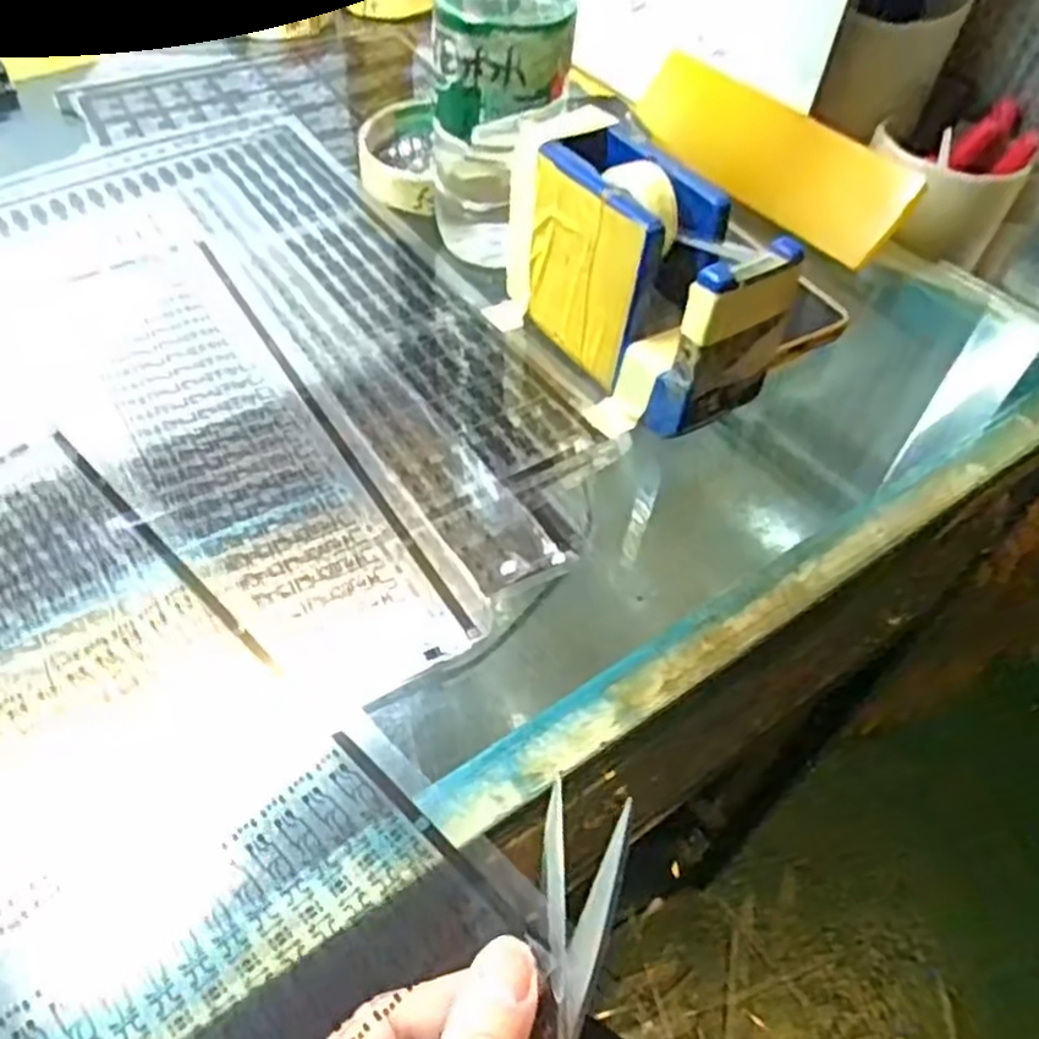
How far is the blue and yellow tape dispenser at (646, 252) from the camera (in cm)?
36.0
